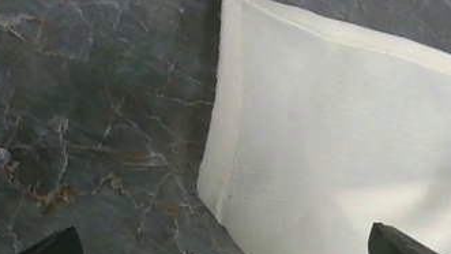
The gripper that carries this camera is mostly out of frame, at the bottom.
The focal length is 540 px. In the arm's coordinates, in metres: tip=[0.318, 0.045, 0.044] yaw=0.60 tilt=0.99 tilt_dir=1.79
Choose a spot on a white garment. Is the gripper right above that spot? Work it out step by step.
White garment: pixel (348, 126)
Spot straight below the gripper: (170, 231)
Offset right in the picture ≈ 0.078 m
Offset up in the picture ≈ 0.040 m
Picture right, in the arm's axes = (cos(yaw), sin(yaw)) = (cos(0.60), sin(0.60)) = (0.825, 0.565)
Picture up, in the arm's axes = (-sin(yaw), cos(yaw)) = (-0.565, 0.825)
Move = offset right × picture right + offset up × picture up = 0.078 × (0.825, 0.565) + 0.040 × (-0.565, 0.825) = (0.042, 0.077) m
Goal = tip + move = (0.318, 0.045) + (0.042, 0.077) = (0.360, 0.122) m
Length of the move = √(0.042² + 0.077²) = 0.088 m
Lined up (within 0.02 m)? 0.088 ≥ 0.02, so no
